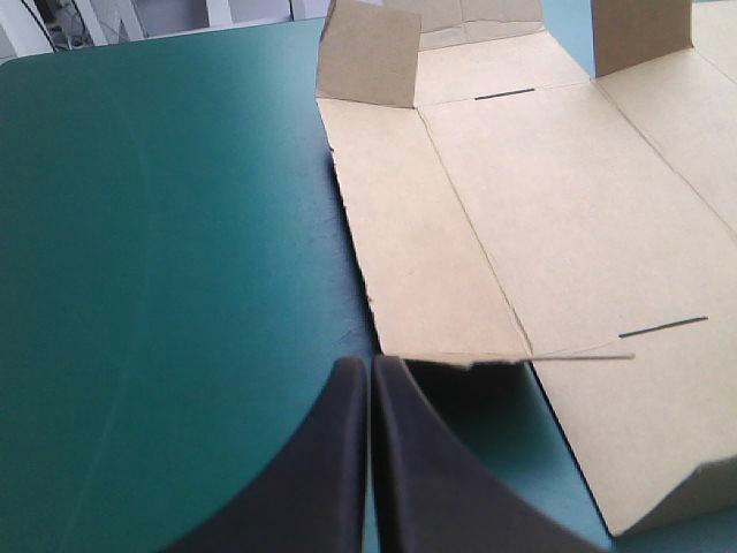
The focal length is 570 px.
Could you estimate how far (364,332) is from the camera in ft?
1.239

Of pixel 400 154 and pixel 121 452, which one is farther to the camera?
pixel 400 154

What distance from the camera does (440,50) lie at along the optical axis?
61.1cm

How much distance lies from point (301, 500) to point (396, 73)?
19.64 inches

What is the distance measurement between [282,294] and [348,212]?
0.075 metres

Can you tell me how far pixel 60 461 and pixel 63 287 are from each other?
136mm

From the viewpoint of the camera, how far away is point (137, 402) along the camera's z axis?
35.4cm

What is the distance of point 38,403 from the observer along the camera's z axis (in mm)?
357

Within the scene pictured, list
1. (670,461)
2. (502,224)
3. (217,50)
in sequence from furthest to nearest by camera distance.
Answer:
(217,50) → (502,224) → (670,461)

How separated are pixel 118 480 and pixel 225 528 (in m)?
0.304

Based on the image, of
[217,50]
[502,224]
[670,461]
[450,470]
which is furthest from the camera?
[217,50]

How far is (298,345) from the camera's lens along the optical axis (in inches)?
14.76

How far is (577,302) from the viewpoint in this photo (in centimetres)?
38.0

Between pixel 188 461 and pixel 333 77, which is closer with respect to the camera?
pixel 188 461

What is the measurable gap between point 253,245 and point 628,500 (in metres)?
0.293

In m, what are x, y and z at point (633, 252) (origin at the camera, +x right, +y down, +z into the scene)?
(0.191, 0.003, 0.405)

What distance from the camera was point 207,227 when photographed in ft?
1.487

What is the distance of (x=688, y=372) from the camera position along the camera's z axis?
13.45 inches

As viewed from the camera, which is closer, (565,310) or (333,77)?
(565,310)

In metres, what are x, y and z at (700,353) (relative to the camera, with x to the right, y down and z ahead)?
(0.205, 0.064, 0.350)

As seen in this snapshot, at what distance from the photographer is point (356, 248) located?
38.1 centimetres

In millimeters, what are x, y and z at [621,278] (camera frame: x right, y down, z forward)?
(176, 20, 391)

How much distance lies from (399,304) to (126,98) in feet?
1.302
